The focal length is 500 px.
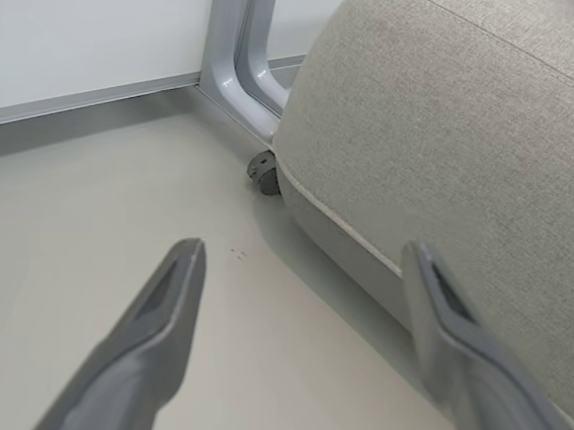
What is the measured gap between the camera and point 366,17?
42.8 centimetres

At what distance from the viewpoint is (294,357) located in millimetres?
501

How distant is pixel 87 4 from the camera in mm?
523

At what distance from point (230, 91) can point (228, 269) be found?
268 mm

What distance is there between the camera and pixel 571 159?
1.123 ft

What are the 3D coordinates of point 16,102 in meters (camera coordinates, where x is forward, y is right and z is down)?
(0.536, -0.293, -0.122)

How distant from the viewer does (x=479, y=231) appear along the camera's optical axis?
392 mm

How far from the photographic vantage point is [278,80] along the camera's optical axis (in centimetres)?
79.8

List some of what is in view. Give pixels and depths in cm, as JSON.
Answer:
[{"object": "small caster", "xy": [259, 173], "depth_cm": 65.1}]

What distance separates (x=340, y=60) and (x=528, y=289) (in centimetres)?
25.0

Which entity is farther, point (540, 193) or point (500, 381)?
point (540, 193)

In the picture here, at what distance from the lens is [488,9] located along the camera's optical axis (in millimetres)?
389

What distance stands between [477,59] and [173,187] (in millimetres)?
392

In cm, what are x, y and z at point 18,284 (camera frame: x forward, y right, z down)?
(47.0, -25.7, 6.7)

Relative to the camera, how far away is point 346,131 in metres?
0.45

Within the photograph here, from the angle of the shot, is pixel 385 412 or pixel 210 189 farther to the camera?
pixel 210 189

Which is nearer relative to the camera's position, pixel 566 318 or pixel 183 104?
pixel 566 318

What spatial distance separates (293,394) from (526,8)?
39.2 cm
